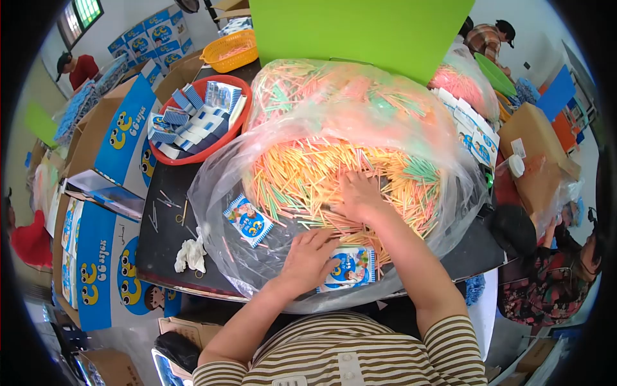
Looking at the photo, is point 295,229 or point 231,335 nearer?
point 231,335

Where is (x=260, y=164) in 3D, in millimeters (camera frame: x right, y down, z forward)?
(-107, -61, 431)

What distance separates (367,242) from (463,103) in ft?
2.17

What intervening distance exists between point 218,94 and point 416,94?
520 mm

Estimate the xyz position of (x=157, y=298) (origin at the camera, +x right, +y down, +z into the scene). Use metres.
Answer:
(-0.461, 0.322, 0.406)

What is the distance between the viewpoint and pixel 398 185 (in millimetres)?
444

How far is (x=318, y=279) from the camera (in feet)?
1.05

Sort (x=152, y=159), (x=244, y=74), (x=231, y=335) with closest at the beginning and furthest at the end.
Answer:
(x=231, y=335) < (x=152, y=159) < (x=244, y=74)

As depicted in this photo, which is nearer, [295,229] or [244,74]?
[295,229]

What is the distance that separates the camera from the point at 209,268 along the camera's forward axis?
37.0cm

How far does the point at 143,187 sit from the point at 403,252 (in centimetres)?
62.8

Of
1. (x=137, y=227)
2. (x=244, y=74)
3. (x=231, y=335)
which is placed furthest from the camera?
(x=244, y=74)

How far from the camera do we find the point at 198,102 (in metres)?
0.42

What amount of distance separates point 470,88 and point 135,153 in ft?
3.70

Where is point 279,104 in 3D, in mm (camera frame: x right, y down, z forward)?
(-61, -184, 389)

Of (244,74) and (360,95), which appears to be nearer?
(360,95)

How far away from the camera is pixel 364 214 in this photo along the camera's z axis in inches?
13.24

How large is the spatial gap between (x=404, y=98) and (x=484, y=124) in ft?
1.46

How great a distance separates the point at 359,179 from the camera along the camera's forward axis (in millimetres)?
400

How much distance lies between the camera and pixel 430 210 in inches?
16.18

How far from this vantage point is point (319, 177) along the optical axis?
44.3 cm

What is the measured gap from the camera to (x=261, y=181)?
1.416 feet

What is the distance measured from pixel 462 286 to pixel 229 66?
1025mm
